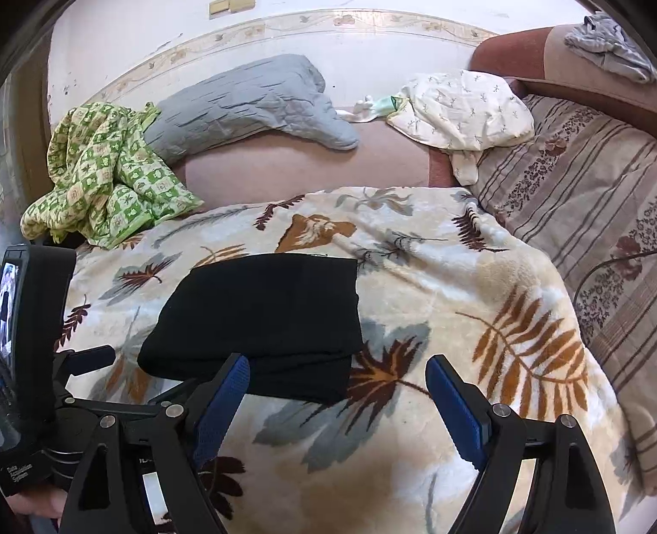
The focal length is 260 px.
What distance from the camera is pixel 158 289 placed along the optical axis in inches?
12.80

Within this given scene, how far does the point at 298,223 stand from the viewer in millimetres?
440

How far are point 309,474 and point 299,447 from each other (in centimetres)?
2.3

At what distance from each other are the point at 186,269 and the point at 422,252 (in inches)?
13.46

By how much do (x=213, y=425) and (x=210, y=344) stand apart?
0.450 feet

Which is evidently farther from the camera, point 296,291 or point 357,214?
point 357,214

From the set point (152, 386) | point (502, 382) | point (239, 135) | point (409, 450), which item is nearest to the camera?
point (409, 450)

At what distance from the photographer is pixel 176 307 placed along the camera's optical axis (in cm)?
24.0

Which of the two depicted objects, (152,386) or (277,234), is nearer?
(152,386)

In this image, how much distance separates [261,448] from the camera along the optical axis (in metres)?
0.153

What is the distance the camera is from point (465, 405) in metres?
0.070

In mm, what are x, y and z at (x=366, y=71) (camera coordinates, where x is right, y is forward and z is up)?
(117, 688, 651)

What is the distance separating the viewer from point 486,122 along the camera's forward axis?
440 mm

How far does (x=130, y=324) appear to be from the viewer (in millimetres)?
266

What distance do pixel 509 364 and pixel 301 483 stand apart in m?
0.192

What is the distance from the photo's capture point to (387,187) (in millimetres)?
603

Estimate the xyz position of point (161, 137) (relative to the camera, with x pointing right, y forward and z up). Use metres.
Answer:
(-0.434, 0.520, 0.343)

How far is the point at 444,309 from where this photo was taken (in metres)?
0.257

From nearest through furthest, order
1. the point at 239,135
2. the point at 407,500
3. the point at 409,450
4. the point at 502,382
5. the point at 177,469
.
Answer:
the point at 177,469
the point at 407,500
the point at 409,450
the point at 502,382
the point at 239,135

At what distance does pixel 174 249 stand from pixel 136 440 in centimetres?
44.8

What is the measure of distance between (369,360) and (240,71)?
79.8 cm

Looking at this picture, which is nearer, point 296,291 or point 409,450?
point 409,450

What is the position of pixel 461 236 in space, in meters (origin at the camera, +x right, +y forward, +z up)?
(0.207, 0.372, 0.051)
